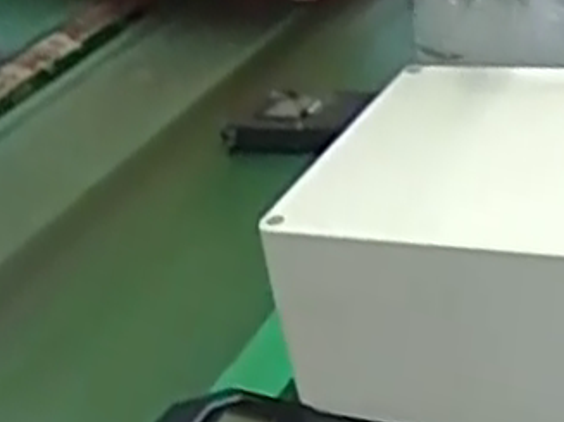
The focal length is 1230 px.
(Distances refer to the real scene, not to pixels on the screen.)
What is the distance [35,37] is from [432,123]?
0.589 meters

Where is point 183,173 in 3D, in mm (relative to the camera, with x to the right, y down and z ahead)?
(-61, -23, 782)

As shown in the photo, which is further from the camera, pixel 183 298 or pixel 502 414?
pixel 183 298

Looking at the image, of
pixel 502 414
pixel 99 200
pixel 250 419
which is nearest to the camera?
pixel 502 414

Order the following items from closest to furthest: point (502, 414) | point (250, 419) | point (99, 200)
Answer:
point (502, 414) < point (250, 419) < point (99, 200)

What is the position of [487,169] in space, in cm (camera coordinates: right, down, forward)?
(8.5, -1.7, 50.5)

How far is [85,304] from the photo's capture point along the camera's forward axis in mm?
810

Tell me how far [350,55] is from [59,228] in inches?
12.07

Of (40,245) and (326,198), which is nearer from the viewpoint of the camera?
(326,198)

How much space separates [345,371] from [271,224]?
0.210 ft

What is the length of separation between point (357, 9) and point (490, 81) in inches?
17.11

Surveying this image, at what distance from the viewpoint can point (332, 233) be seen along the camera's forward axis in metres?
0.463

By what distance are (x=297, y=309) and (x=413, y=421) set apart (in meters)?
0.065

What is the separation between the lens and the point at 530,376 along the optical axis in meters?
0.447

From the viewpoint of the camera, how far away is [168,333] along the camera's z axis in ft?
2.727

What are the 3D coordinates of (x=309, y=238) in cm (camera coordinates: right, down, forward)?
(1.0, 1.0, 46.6)

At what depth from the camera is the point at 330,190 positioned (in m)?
0.486

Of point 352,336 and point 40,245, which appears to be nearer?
point 352,336

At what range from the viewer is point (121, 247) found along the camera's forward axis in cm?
79.0

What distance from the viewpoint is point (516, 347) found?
1.450ft

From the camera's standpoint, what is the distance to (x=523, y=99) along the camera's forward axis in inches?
21.00

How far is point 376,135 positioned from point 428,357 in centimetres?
11.1

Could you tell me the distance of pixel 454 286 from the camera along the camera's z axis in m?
0.440
